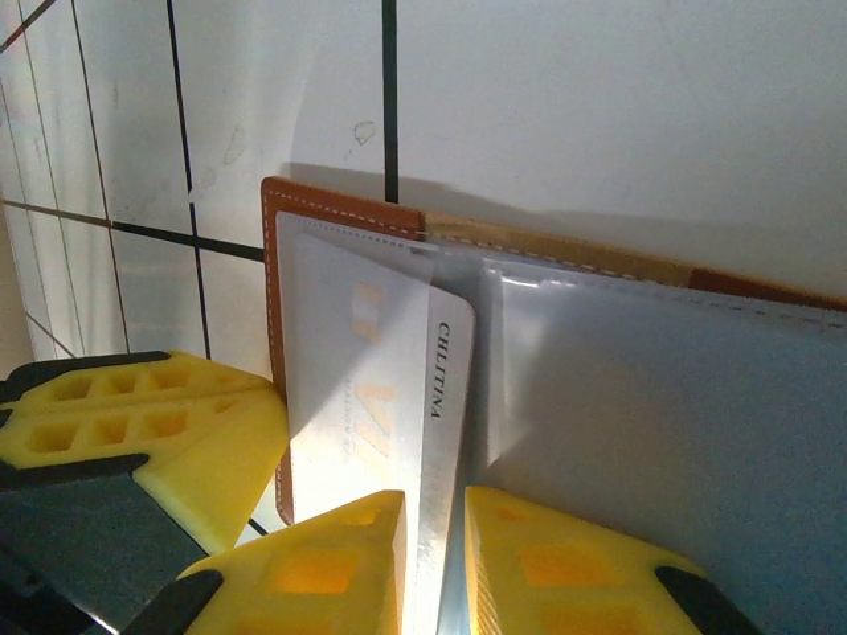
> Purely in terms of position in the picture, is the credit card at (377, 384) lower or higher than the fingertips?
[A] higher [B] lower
A
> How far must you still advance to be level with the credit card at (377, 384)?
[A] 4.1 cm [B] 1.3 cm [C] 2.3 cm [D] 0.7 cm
C
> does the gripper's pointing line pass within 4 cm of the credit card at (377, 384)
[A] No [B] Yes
B
